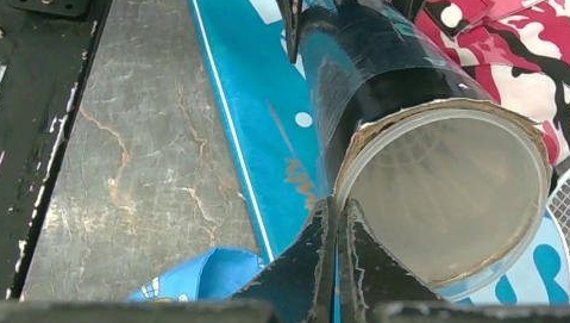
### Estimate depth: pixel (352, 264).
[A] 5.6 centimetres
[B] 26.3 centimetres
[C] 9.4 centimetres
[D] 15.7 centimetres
C

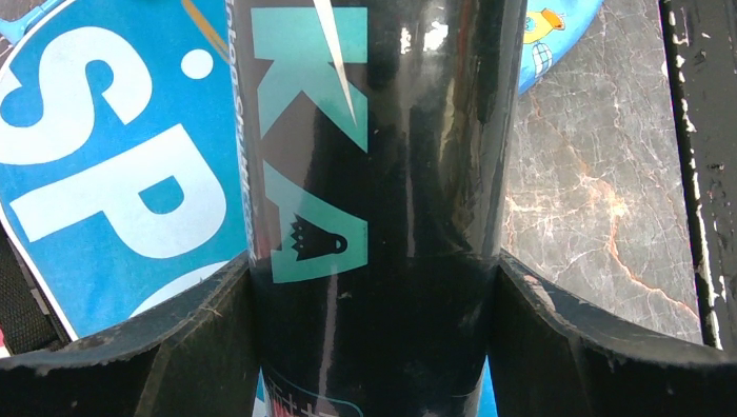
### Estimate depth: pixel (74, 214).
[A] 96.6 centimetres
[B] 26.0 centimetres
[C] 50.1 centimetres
B

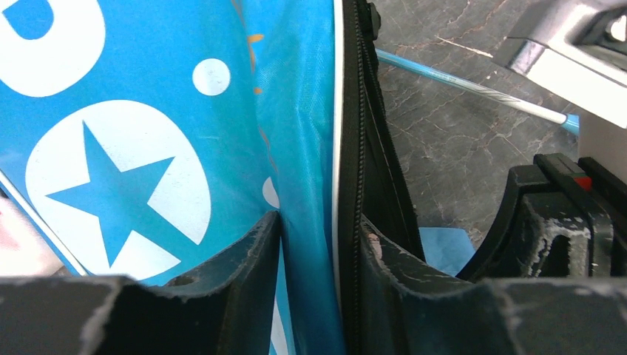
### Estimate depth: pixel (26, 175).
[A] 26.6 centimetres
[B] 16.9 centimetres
B

